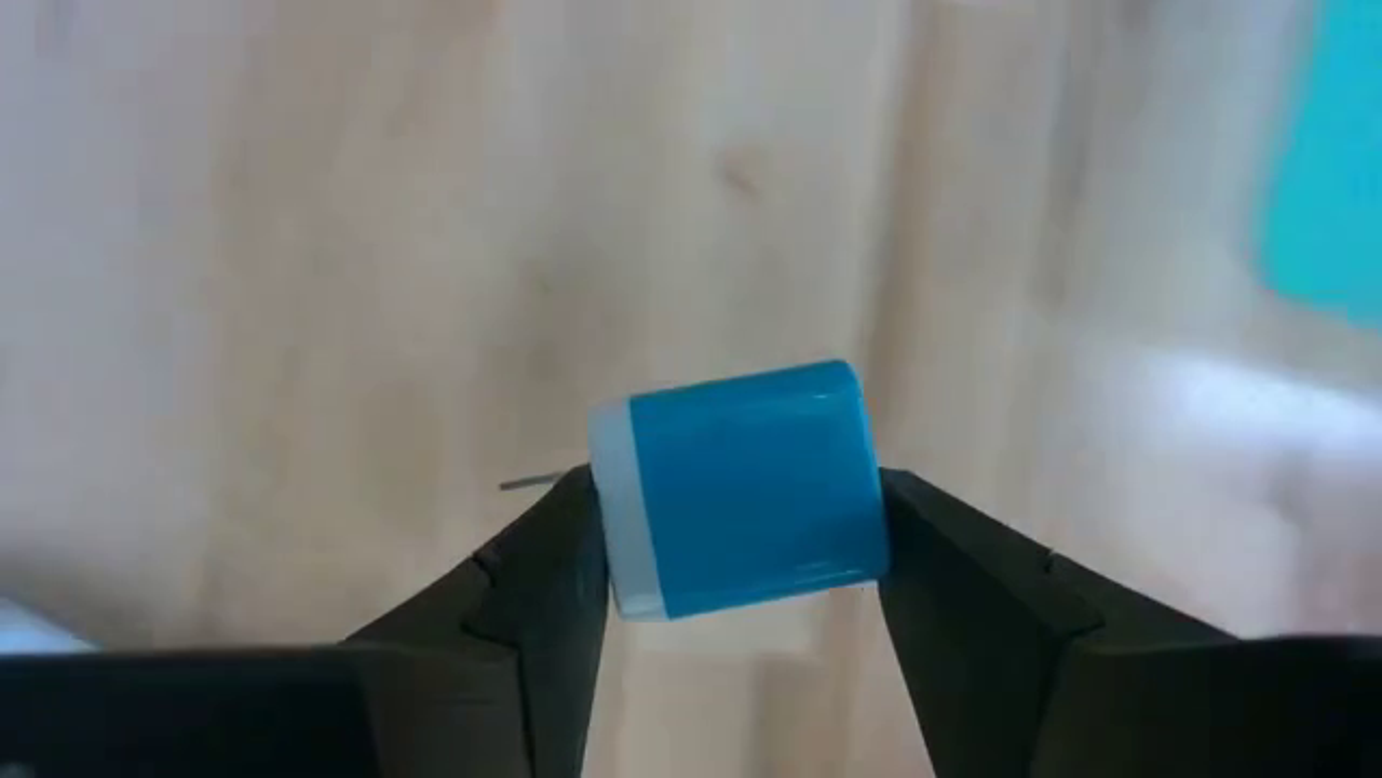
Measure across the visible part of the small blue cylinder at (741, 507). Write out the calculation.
Real size ≈ 3.0 cm
Edges: (719, 381), (758, 603)
Size in the image = sqrt((758 - 719)^2 + (603 - 381)^2) = 225 px
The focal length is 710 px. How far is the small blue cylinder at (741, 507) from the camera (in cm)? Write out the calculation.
Distance = focal length * real size / size in the image = 710 * 3.0 / 225 = 9.5 cm
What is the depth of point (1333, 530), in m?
0.192
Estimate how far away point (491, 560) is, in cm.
7.3
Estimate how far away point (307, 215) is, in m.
0.141
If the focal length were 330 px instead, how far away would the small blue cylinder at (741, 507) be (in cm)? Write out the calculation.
Distance = focal length * real size / size in the image = 330 * 3.0 / 225 = 4.4 cm
